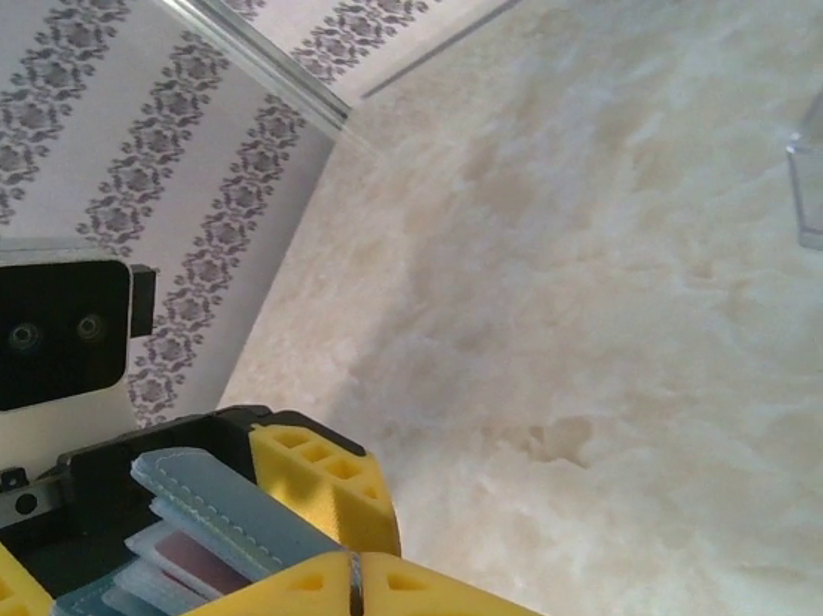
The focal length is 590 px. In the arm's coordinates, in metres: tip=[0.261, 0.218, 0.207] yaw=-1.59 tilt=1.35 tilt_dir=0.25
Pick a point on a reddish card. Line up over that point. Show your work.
Reddish card: pixel (192, 557)
Spot straight below the gripper: below the image
Offset right in the image ≈ -0.035 m
Offset up in the image ≈ 0.013 m
Image right, in the arm's axes = (cos(yaw), sin(yaw)) = (cos(-1.59), sin(-1.59)) = (-0.019, -1.000)
Image up, in the arm's axes = (-sin(yaw), cos(yaw)) = (1.000, -0.019)
Move = offset right × image right + offset up × image up = -0.035 × (-0.019, -1.000) + 0.013 × (1.000, -0.019) = (0.014, 0.035) m
New position = tip + move = (0.261, 0.218) + (0.014, 0.035) = (0.275, 0.253) m
Length of the move = √(0.014² + 0.035²) = 0.038 m
Lined up already (within 0.02 m)? 0.038 ≥ 0.02, so no
